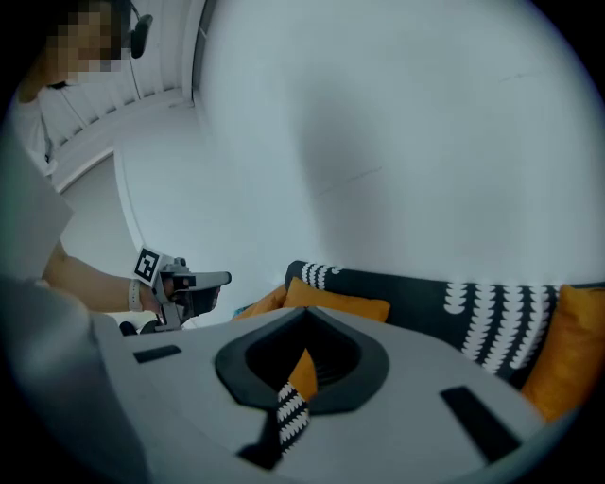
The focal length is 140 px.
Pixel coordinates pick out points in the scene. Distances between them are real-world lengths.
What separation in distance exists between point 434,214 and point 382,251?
17.5 centimetres

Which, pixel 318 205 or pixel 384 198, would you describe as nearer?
pixel 384 198

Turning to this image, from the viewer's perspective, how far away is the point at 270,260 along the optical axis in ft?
4.25

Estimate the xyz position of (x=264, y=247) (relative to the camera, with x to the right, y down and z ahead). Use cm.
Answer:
(-38.6, 7.4, 127.7)

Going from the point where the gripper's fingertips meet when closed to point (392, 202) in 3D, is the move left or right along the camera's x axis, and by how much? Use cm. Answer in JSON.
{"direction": "right", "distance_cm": 20.5}

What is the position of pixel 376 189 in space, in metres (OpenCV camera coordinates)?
(0.167, -0.118, 0.311)

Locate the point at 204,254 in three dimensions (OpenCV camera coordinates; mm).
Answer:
(-897, 138, 1104)

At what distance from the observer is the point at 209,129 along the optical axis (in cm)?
110.5

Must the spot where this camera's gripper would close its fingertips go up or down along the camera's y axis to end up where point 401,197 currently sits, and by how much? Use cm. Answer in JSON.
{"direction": "up", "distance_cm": 14.5}

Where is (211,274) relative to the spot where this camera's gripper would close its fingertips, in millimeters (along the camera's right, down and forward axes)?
(-160, 9, 114)

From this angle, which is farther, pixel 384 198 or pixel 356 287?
pixel 356 287

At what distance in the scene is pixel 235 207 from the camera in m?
1.25

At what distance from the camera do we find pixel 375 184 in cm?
30.7

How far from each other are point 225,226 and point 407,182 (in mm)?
1342

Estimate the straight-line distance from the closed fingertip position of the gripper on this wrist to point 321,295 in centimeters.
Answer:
45.0

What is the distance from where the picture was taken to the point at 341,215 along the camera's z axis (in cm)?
43.5

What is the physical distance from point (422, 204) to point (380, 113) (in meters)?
0.21

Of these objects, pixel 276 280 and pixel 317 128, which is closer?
pixel 317 128

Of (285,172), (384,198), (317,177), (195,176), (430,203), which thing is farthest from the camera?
(195,176)

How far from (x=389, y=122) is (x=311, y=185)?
1.002 feet

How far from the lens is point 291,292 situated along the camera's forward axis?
0.68 meters

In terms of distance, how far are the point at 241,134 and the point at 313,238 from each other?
727 mm

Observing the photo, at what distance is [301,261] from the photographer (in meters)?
0.81

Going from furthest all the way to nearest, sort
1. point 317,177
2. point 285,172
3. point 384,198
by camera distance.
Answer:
point 285,172 > point 317,177 > point 384,198

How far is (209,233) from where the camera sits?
3.708 feet

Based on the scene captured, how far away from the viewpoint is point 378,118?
0.22m

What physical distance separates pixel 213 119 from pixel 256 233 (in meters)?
1.17
